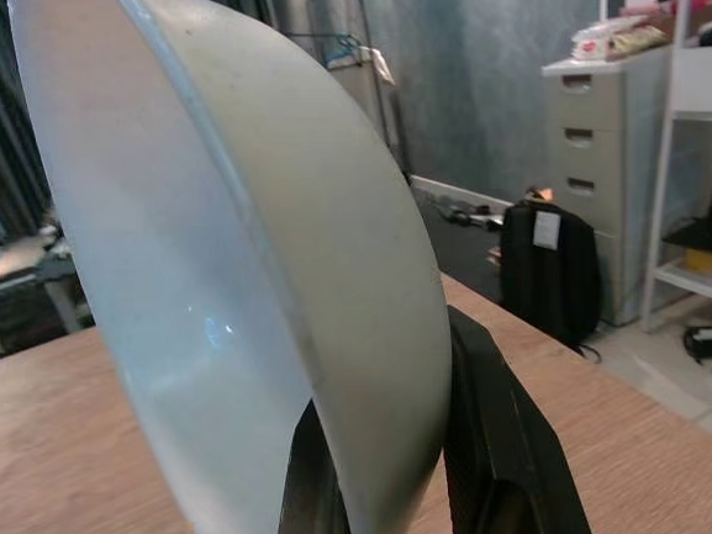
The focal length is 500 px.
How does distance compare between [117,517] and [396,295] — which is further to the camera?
[117,517]

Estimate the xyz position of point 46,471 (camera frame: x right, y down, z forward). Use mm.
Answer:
(-205, 135, 329)

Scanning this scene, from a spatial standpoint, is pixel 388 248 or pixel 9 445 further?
pixel 9 445

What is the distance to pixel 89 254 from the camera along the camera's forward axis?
18.2 centimetres

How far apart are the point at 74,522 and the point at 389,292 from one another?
304 mm

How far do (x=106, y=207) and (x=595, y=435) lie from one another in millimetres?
247

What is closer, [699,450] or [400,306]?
[400,306]

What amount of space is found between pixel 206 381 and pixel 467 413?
13.4cm

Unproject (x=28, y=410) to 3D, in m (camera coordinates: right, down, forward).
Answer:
(-0.271, 0.119, 0.412)

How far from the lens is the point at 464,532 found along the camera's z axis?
67 millimetres

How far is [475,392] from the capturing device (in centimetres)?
7.0

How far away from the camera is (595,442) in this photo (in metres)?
0.25

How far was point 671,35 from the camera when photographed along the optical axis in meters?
1.20

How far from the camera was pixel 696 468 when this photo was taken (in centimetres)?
22.6

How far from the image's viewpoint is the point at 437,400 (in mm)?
70

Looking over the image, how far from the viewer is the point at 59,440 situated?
35.9cm
